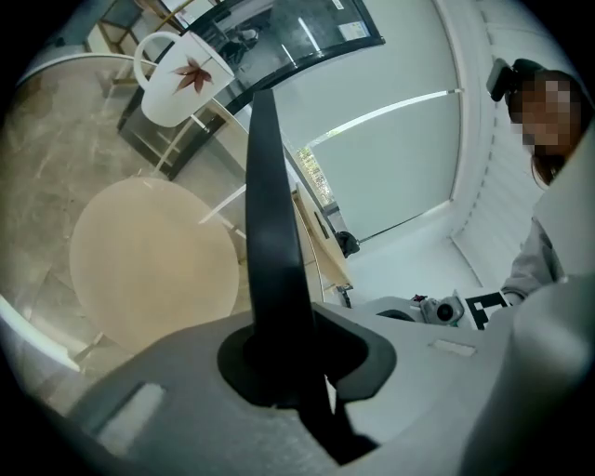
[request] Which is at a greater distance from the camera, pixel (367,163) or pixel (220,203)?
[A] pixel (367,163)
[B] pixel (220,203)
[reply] A
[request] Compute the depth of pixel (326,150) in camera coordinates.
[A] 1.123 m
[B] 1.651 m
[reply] A
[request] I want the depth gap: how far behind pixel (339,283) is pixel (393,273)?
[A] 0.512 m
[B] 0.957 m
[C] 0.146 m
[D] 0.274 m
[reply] B
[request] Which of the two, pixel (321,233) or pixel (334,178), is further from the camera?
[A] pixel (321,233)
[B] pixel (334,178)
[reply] B
